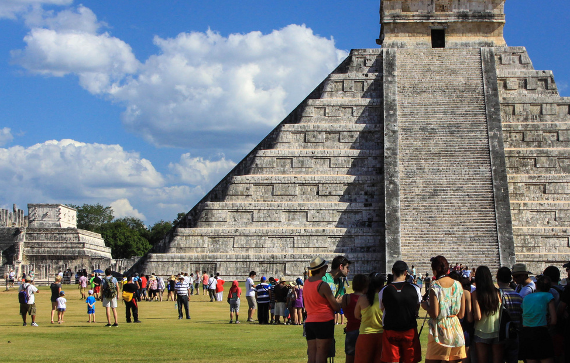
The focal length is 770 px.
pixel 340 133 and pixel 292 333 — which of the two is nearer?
pixel 292 333

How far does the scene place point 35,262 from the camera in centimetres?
5274

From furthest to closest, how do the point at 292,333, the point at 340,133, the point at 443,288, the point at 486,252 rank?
the point at 340,133 > the point at 486,252 > the point at 292,333 > the point at 443,288

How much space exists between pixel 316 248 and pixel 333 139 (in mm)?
6175

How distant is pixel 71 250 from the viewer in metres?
52.5

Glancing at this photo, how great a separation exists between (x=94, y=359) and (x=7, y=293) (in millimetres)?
23983

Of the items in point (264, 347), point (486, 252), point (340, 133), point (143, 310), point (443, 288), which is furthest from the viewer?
point (340, 133)

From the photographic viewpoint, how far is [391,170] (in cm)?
3262

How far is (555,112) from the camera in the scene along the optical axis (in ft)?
116

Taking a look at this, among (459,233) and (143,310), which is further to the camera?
(459,233)

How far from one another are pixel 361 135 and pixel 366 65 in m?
4.68

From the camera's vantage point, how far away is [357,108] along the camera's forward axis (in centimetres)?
3704

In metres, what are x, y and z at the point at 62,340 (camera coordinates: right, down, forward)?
(-4.13, 2.97, 14.71)

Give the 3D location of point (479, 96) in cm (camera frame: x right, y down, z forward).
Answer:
(901, -395, 3537)

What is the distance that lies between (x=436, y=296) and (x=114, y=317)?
1193cm

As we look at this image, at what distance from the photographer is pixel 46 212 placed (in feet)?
185

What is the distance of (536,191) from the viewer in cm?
3260

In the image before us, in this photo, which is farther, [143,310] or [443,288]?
[143,310]

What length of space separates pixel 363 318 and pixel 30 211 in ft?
171

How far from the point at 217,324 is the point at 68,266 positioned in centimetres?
3454

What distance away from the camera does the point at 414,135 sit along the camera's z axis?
112ft

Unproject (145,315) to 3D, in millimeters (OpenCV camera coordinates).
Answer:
(-3860, 3738, 21756)

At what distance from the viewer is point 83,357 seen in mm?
12172
